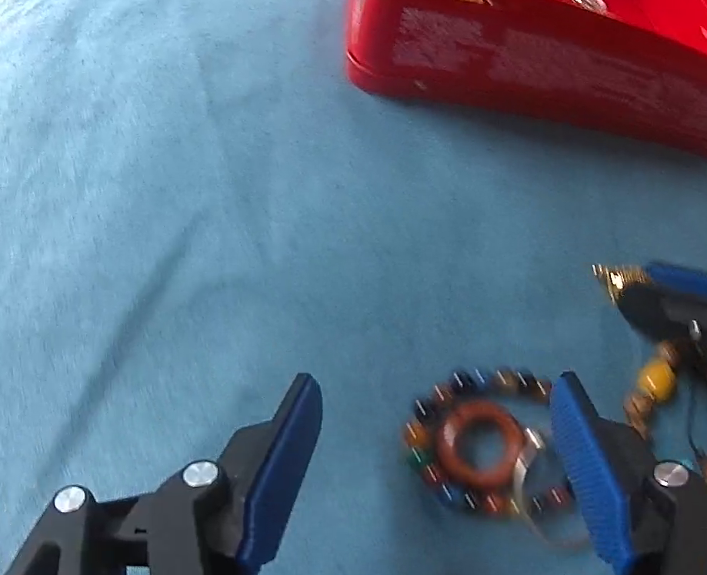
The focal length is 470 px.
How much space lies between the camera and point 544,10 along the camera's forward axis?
15.2 cm

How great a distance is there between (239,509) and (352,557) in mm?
70

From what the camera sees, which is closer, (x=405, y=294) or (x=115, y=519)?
(x=115, y=519)

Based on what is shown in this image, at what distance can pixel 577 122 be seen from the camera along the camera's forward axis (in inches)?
8.21

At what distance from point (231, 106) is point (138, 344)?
10.4 centimetres

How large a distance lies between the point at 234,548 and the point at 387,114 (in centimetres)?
17.6

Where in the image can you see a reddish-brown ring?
[480, 449]

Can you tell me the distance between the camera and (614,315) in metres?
0.170

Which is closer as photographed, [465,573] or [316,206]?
[465,573]

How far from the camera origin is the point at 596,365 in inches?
6.33

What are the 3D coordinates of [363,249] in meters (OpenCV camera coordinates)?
(0.003, -0.014, 0.168)

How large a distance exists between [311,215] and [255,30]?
0.372 ft

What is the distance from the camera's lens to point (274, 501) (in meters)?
0.086

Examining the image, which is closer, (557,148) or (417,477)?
(417,477)

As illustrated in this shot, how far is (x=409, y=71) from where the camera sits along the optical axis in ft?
0.615

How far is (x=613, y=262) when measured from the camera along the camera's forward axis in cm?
18.1

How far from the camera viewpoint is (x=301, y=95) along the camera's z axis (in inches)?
7.63

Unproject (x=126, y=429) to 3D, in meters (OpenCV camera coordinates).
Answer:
(-0.073, 0.044, 0.133)
